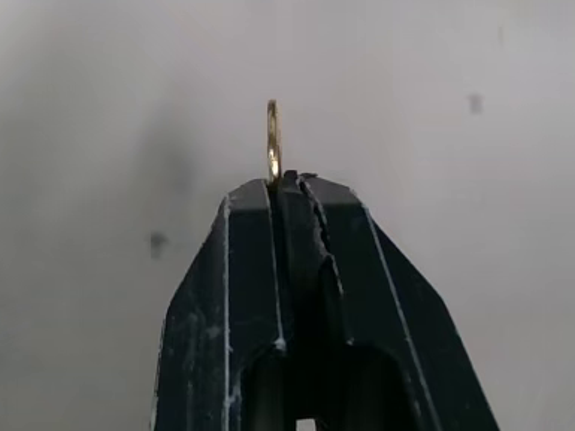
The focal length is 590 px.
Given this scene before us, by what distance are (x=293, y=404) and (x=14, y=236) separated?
101 mm

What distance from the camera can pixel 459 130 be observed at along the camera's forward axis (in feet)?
0.55

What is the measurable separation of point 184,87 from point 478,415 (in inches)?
4.99

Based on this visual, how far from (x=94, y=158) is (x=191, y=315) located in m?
0.10

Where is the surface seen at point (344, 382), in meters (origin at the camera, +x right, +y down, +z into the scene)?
(0.006, 0.018, 0.065)

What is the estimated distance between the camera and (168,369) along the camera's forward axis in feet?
0.20

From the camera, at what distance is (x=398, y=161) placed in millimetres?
158

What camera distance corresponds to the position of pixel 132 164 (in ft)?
0.50

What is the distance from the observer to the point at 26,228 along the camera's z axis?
140 mm

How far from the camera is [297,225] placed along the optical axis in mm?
76

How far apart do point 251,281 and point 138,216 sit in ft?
0.27

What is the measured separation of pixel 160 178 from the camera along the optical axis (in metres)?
0.15

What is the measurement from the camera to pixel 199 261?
0.232ft

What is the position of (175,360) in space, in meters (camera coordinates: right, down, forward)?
(-0.012, 0.015, 0.062)

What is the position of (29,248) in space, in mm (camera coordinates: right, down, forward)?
(-62, 8, 137)

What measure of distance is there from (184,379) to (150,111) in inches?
4.45

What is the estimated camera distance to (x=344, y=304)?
0.216 ft
